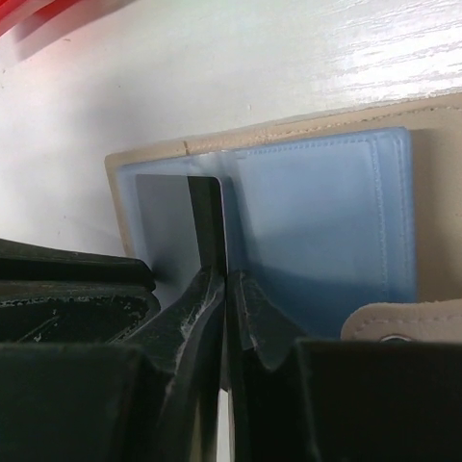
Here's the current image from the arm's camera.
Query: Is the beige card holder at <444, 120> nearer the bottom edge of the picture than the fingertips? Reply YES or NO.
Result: NO
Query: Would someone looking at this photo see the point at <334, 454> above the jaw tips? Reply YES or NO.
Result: NO
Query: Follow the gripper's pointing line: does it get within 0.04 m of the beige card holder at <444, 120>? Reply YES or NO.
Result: NO
